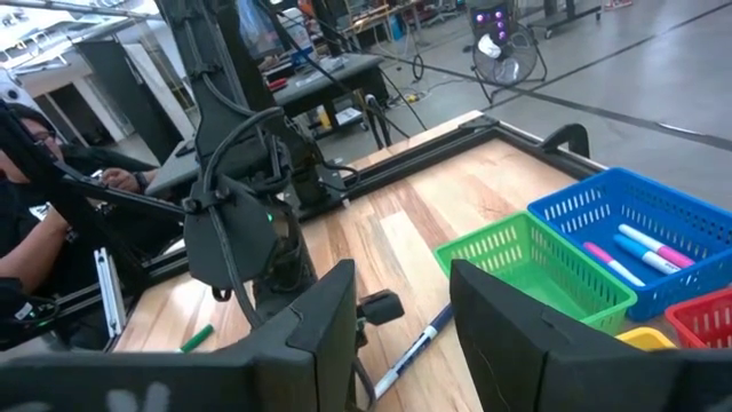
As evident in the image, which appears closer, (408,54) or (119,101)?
(119,101)

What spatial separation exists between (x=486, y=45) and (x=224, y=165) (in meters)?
3.28

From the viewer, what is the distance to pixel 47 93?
3518 millimetres

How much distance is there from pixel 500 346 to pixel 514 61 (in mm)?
3464

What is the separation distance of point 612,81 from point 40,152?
10.586ft

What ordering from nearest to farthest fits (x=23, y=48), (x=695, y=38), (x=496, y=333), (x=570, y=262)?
(x=496, y=333), (x=570, y=262), (x=695, y=38), (x=23, y=48)

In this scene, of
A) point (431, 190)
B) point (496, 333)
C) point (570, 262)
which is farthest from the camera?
point (431, 190)

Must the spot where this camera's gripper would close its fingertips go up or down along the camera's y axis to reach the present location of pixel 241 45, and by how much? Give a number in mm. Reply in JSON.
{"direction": "up", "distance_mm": 236}

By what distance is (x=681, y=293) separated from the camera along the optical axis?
282mm

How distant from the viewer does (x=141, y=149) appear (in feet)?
12.49

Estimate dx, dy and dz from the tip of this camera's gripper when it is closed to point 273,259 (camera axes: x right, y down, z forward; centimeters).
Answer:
(-7.7, 1.8, 15.4)

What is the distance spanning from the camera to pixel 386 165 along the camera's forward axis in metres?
0.73

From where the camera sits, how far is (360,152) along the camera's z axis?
3.06 m

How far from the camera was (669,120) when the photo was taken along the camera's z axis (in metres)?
2.03

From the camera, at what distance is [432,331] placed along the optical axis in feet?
1.22

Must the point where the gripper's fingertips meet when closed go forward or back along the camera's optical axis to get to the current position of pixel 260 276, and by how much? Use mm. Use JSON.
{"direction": "forward", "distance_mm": 144}

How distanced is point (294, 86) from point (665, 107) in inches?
88.24

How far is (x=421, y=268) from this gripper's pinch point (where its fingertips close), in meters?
0.37

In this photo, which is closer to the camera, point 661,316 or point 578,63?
point 661,316

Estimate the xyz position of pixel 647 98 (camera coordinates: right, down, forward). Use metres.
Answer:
(1.762, -0.682, 2.303)

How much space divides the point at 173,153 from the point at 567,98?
2.62 metres

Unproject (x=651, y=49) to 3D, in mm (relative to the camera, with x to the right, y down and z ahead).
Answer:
(2239, -1244, 2890)

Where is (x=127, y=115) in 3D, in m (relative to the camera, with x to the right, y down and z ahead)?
(-2.344, -0.904, 3.588)

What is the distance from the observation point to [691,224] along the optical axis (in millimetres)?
332

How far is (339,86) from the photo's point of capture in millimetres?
1064

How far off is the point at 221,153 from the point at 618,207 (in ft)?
1.36

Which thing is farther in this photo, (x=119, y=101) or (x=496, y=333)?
(x=119, y=101)
